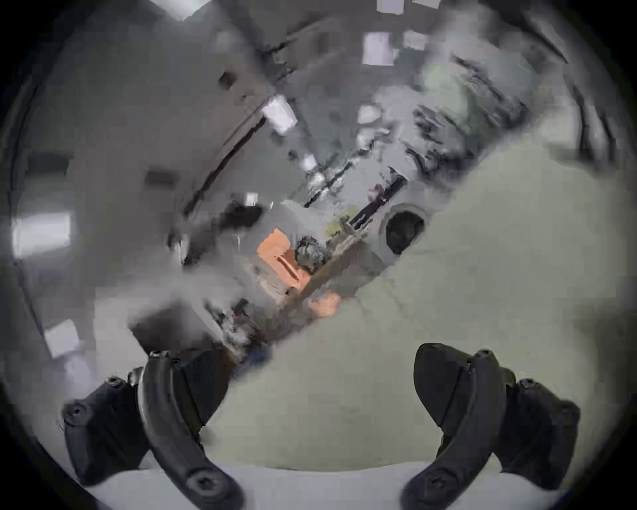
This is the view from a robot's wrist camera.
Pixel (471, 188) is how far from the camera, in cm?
75.8 cm
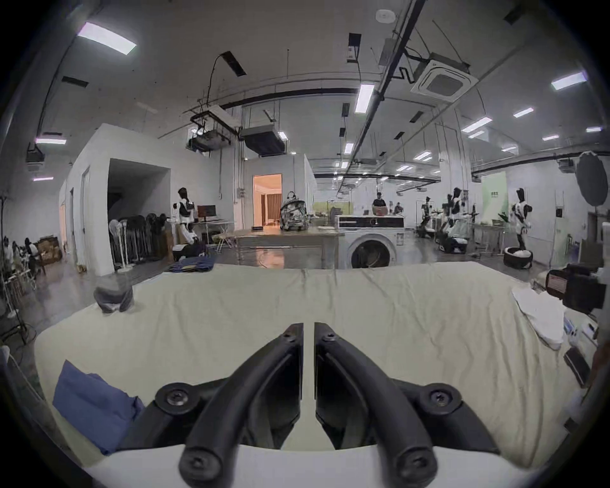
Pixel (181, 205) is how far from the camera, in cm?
308.5 cm
